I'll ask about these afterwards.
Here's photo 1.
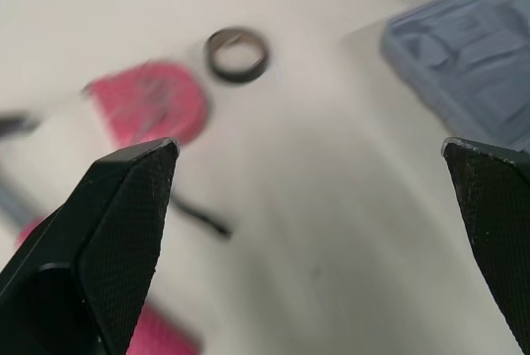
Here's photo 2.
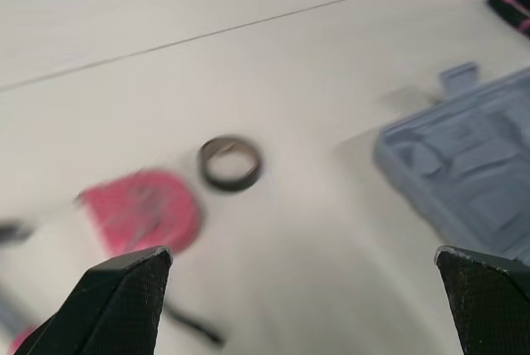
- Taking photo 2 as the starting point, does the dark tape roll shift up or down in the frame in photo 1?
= up
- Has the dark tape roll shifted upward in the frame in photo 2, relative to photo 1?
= no
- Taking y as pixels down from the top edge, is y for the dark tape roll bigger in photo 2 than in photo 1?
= yes
